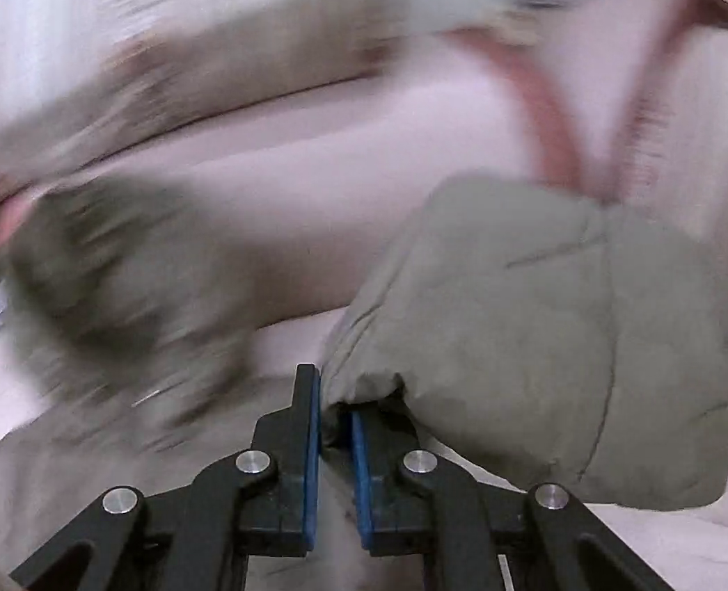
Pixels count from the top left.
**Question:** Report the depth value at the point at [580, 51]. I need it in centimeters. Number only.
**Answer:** 47.4

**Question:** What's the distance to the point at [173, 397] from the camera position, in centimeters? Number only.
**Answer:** 35.4

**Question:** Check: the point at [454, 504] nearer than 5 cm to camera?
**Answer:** No

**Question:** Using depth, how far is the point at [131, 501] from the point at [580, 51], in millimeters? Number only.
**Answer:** 660

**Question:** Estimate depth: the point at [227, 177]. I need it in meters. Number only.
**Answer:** 0.421

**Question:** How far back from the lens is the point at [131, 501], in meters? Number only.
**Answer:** 0.061

